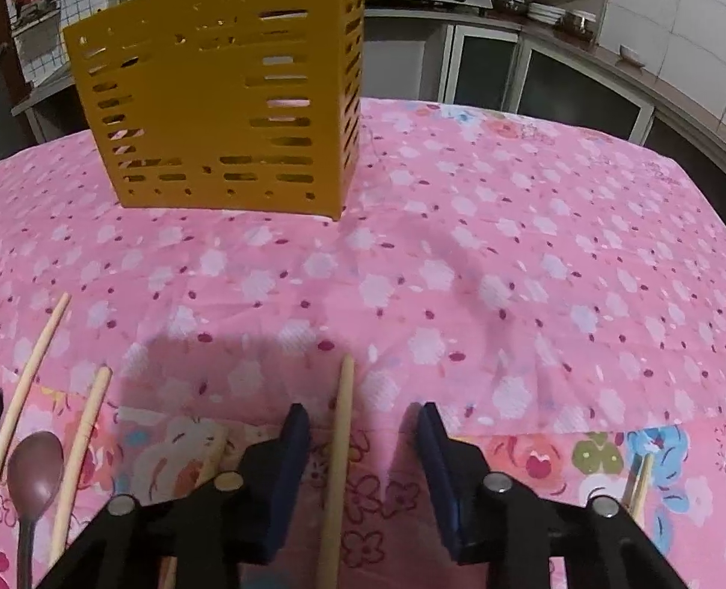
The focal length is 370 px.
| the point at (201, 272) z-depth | 16.4 centimeters. |
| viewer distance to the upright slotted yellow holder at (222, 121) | 15.5 centimeters. |
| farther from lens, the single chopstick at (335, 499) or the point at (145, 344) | The point at (145, 344). |
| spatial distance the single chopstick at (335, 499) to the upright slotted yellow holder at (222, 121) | 16.8 centimeters. |
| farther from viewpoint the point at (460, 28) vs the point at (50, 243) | The point at (460, 28). |
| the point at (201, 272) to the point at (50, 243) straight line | 13.5 centimeters. |
